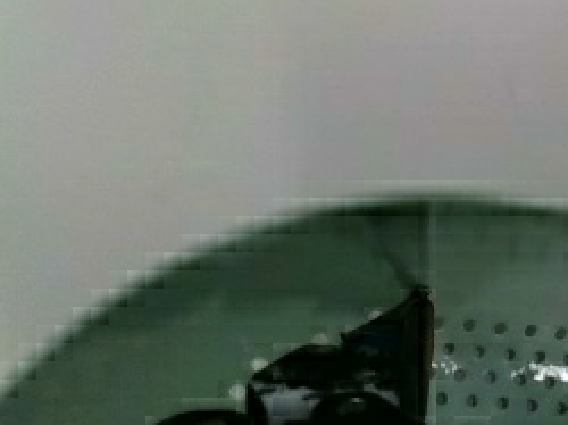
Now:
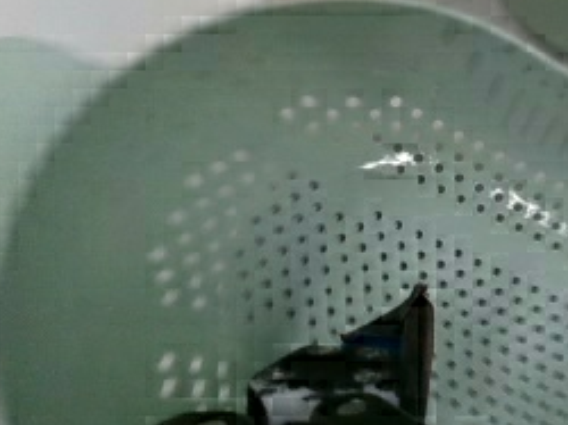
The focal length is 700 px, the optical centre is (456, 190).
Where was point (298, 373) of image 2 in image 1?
on the gripper
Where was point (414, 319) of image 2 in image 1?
on the gripper
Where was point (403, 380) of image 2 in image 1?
on the gripper
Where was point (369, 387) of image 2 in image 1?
on the gripper
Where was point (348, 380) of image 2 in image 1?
on the gripper
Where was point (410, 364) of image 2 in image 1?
on the gripper
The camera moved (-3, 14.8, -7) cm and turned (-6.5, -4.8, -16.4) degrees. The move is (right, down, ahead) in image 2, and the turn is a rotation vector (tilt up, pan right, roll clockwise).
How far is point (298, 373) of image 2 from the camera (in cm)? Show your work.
In image 1: it moves with the camera, so can't triangulate
Depth by eye ≈ 11.4 cm
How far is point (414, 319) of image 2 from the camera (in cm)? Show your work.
In image 1: it moves with the camera, so can't triangulate
Depth by eye ≈ 14.4 cm
